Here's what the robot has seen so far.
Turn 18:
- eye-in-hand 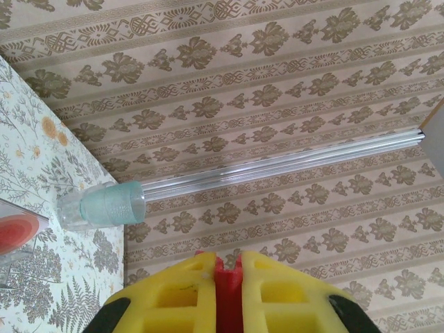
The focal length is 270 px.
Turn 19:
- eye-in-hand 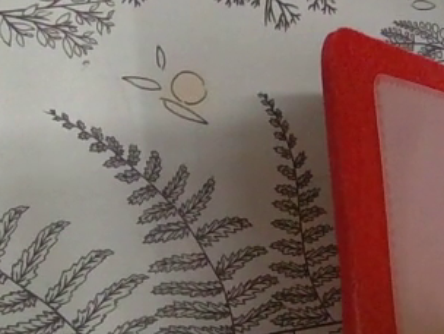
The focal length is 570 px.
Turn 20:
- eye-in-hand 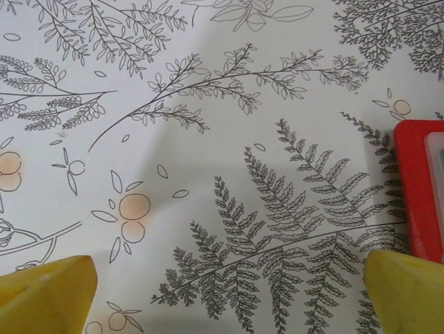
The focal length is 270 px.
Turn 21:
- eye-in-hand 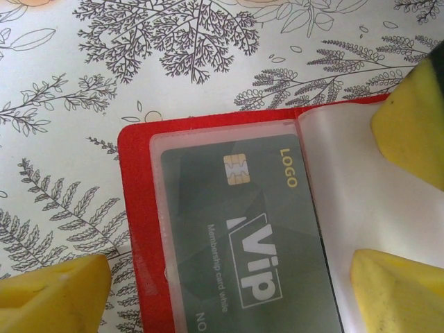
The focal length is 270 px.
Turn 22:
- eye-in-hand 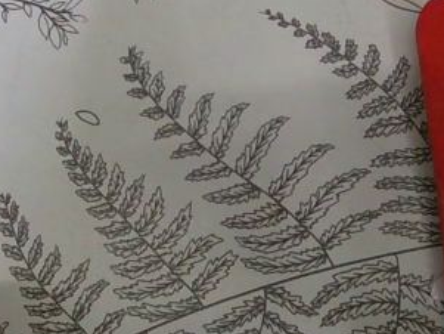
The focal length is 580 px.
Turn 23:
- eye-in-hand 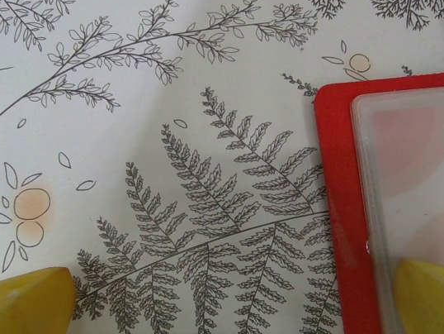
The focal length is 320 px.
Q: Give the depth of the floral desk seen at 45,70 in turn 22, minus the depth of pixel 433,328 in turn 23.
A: 3.9 cm
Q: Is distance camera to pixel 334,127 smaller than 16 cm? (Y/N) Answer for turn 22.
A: Y
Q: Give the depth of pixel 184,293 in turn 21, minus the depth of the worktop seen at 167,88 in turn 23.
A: -2.1 cm
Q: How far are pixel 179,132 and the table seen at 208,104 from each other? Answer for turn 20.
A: around 1.8 cm
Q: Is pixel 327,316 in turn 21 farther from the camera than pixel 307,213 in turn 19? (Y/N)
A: N
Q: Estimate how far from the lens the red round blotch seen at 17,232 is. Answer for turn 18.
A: around 24.3 cm
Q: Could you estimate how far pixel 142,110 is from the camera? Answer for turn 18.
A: around 57.9 cm
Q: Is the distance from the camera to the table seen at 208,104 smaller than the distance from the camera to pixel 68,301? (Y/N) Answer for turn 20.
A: N
